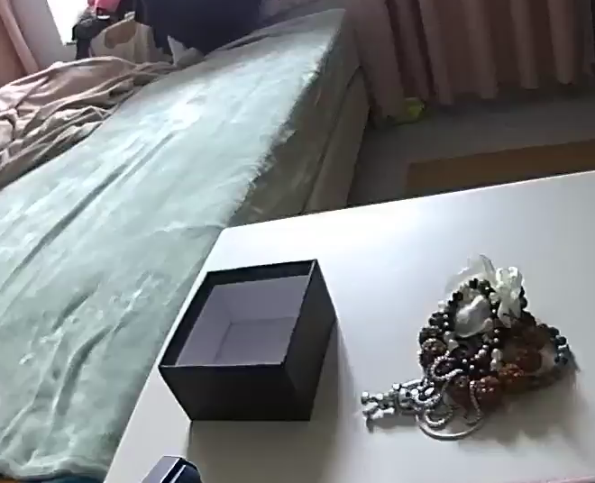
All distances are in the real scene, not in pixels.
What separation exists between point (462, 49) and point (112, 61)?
1233mm

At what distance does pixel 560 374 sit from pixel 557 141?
1.374m

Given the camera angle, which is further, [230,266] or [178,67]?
[178,67]

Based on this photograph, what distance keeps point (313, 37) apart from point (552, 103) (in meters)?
0.863

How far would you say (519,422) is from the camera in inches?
12.24

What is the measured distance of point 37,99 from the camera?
1.737 m

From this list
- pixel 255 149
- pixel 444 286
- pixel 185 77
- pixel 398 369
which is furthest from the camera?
pixel 185 77

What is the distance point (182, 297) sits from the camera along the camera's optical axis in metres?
0.575

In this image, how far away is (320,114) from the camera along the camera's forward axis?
3.965 feet

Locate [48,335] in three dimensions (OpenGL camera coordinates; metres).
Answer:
(-0.301, -0.100, -0.609)

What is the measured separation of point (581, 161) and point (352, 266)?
3.748 feet

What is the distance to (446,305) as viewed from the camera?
15.12 inches

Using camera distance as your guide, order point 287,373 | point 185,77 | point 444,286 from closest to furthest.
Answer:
point 287,373
point 444,286
point 185,77

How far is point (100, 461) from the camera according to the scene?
0.409m

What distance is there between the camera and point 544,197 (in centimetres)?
50.5

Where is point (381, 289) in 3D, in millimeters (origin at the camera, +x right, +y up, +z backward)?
(72, -41, -473)

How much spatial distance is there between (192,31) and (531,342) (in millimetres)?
1707

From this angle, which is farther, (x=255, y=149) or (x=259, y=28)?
(x=259, y=28)

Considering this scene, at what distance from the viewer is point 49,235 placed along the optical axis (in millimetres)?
862

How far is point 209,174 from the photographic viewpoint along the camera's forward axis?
2.771 ft

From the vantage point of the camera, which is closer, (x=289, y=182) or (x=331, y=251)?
(x=331, y=251)

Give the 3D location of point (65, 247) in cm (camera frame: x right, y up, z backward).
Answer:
(-36.0, -0.1, -80.5)

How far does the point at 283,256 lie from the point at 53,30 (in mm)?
2124
